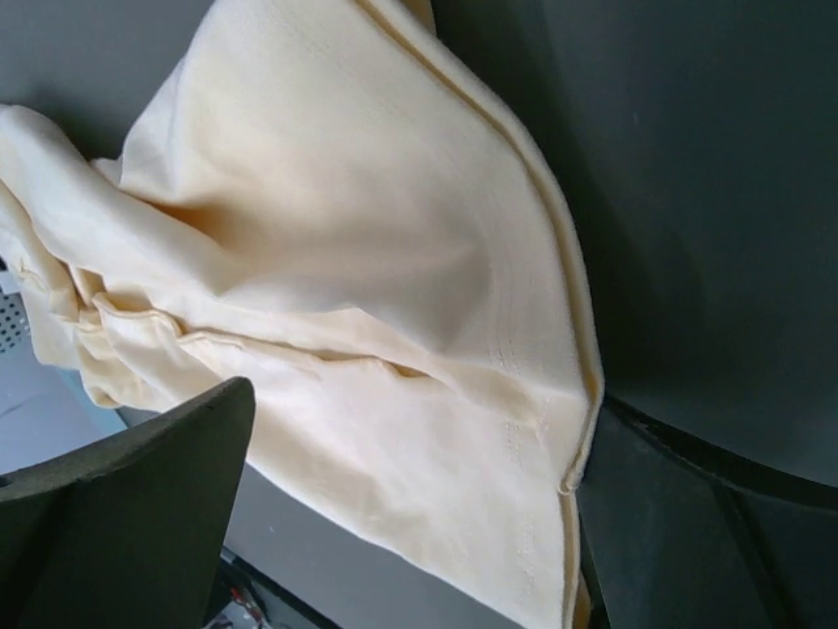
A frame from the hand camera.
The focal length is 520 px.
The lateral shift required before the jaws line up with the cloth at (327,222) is 1.1 inches to the left.
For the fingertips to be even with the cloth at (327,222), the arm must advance 2.3 inches.
